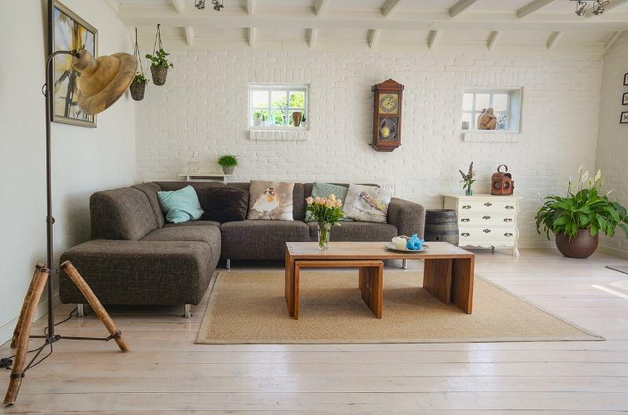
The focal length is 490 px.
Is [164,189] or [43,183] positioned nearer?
[43,183]

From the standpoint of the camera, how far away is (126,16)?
5125 millimetres

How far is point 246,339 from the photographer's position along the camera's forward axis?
3.02 meters

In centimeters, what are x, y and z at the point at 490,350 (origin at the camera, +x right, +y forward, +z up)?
(105, 291, -85)

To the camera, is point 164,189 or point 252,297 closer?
point 252,297

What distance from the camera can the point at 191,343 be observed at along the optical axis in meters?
2.95

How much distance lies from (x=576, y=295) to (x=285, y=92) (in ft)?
13.1

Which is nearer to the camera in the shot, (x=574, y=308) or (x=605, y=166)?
(x=574, y=308)

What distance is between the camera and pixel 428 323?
3.40m

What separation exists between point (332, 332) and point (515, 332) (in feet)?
3.93

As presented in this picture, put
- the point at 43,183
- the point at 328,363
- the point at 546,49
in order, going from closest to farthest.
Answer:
1. the point at 328,363
2. the point at 43,183
3. the point at 546,49

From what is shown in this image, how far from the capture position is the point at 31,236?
10.8 feet

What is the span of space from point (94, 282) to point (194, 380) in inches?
50.1

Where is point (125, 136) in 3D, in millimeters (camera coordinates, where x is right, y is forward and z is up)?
(-2123, 5539, 801)

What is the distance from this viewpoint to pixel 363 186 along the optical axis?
5629 millimetres

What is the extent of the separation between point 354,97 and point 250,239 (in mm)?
2381

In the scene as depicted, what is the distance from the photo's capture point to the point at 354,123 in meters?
6.18

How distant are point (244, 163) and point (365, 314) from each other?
3.12m

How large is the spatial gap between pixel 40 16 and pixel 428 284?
3613mm

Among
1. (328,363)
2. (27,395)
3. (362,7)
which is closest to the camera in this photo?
(27,395)

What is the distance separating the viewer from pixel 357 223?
17.0 ft

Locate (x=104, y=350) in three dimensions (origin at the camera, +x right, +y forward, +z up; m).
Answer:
(-1.20, 2.82, -0.82)

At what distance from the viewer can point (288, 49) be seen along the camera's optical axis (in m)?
6.05
